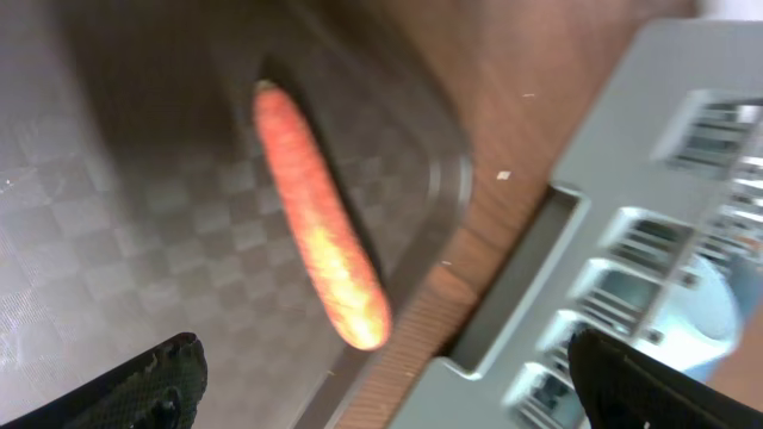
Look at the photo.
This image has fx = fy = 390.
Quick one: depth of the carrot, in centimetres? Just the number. 17.0
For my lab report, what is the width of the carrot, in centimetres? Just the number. 2.3
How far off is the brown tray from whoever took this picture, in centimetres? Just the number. 14.0
